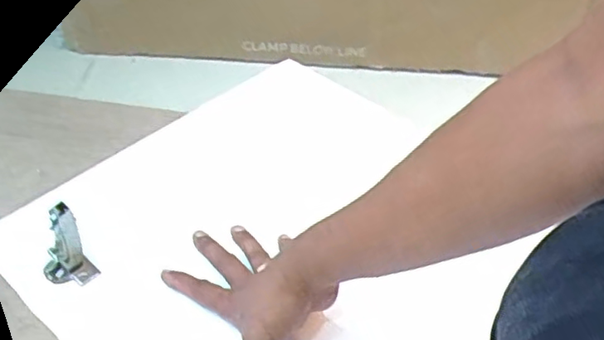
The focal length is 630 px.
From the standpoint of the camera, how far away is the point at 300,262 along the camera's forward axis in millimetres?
453

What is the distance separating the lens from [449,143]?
0.37 m

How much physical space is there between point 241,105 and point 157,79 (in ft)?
0.67

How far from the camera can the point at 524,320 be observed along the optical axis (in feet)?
0.79

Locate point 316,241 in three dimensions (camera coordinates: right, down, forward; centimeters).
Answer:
(1.0, 5.1, 44.9)

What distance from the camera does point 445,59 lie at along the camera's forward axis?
0.95m

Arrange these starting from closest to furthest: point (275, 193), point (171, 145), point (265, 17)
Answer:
point (171, 145)
point (275, 193)
point (265, 17)

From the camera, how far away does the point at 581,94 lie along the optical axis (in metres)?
0.30

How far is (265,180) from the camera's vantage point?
0.83 meters

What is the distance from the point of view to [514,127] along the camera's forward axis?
13.06 inches

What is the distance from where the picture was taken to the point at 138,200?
750 millimetres

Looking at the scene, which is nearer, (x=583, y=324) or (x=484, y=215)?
(x=583, y=324)

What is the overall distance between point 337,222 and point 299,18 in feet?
1.98

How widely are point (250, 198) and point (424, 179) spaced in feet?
1.57

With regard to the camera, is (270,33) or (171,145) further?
(270,33)

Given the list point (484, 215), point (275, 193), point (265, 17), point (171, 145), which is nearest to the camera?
point (484, 215)

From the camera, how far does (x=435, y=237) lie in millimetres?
393

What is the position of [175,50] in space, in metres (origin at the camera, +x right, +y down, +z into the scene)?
(-0.207, -0.196, 1.035)

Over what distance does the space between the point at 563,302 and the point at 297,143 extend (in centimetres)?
60.8

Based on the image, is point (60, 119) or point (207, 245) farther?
point (60, 119)

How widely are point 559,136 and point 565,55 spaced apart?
41 millimetres

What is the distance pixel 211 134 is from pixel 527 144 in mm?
506

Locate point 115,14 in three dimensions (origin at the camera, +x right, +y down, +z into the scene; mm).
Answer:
(-278, -232, 943)
